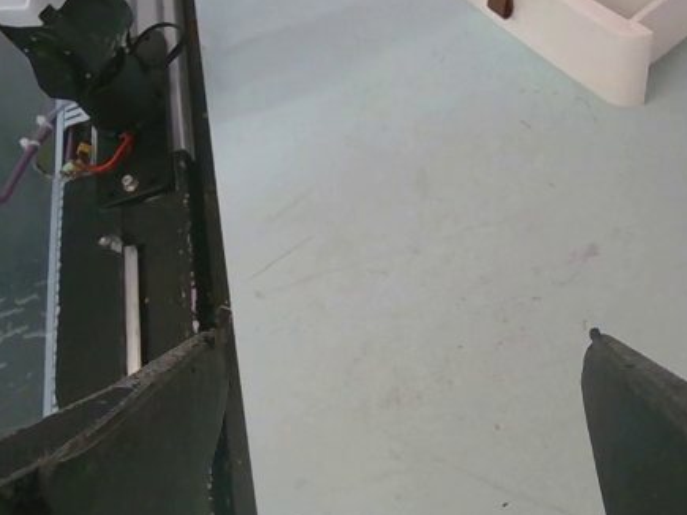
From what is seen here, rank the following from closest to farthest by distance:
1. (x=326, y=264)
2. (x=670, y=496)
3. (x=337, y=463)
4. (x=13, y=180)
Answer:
(x=670, y=496) → (x=337, y=463) → (x=326, y=264) → (x=13, y=180)

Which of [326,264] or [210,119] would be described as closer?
[326,264]

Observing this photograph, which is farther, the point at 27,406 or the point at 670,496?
the point at 27,406

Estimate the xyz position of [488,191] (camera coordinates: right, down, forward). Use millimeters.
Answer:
(111, -50, 511)

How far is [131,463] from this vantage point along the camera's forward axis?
9.9 cm

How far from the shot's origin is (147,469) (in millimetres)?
105

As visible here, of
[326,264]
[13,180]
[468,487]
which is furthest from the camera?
[13,180]

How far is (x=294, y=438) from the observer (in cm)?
46.7

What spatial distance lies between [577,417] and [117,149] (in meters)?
0.451

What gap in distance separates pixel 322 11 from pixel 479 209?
0.278 metres

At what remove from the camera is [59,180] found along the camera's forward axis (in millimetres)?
647

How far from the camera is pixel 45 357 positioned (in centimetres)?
55.7

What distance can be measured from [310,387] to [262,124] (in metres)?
0.252

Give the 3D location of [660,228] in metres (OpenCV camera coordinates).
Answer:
(0.222, -0.021, 0.457)

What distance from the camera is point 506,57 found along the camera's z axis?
568 mm

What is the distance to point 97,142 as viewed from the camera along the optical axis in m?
0.646

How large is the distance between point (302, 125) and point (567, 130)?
0.225 metres

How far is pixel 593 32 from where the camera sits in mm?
474

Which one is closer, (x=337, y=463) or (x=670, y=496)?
(x=670, y=496)

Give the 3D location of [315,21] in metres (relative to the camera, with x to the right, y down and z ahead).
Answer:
(-0.025, -0.224, 0.658)

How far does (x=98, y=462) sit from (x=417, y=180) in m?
0.464

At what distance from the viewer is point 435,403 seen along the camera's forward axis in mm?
448

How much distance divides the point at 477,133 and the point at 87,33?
0.310m
